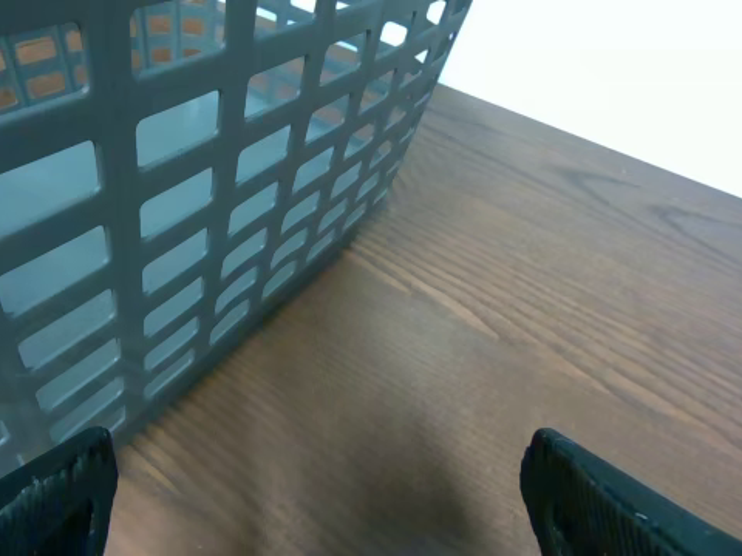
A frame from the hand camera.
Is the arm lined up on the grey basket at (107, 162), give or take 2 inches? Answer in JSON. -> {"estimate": false}
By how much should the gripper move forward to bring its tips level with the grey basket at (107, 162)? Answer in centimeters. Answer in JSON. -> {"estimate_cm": 3.6}
